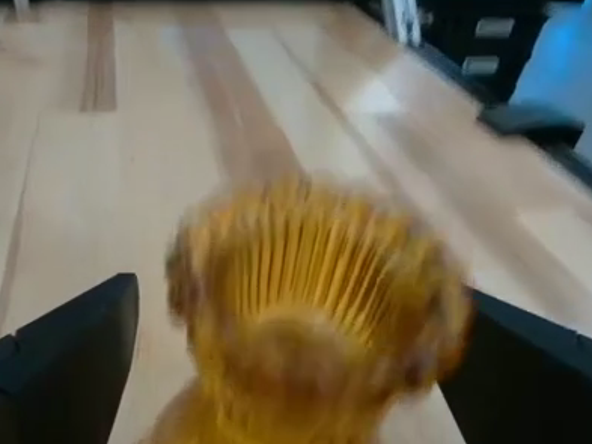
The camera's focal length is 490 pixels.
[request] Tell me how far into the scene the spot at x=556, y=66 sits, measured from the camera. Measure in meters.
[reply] Roughly 2.864 m
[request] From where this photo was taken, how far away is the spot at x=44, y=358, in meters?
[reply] Roughly 0.063 m
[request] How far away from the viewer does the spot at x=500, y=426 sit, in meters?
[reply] Roughly 0.083 m
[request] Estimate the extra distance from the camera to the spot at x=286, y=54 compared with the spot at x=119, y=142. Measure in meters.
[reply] Roughly 0.133 m
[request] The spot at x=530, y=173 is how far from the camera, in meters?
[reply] Roughly 0.288 m
